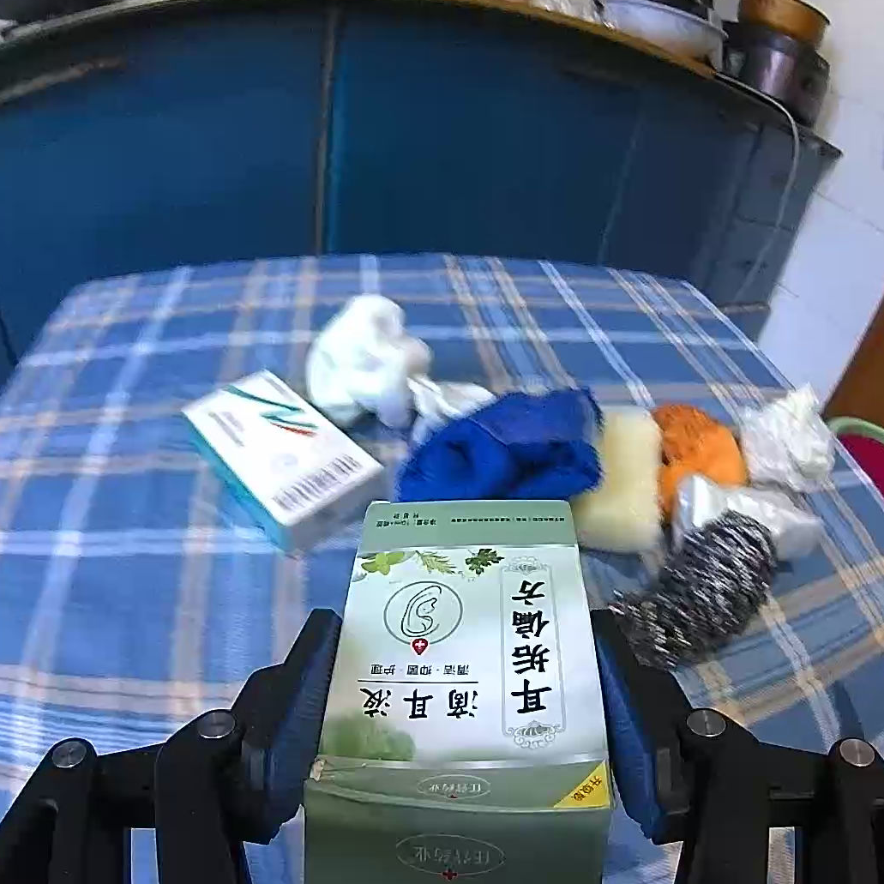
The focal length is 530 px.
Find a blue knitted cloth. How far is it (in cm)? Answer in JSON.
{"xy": [528, 445], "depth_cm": 18.8}
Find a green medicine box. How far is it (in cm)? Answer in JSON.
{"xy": [461, 785], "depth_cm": 8.0}
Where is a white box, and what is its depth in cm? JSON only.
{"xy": [304, 480], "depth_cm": 20.0}
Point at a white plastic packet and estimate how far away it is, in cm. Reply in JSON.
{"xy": [785, 437], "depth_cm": 22.8}
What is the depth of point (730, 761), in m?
0.07
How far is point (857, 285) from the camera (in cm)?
101.0
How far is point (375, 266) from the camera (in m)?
0.38
